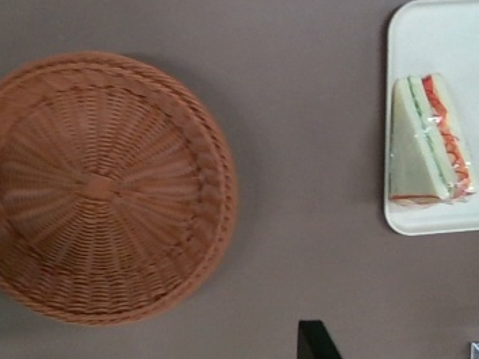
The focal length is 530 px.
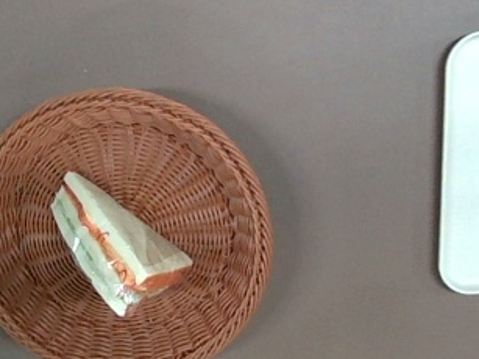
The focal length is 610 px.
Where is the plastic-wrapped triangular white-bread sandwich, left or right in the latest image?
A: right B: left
B: left

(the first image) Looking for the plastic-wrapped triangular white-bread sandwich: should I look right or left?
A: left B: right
B: right

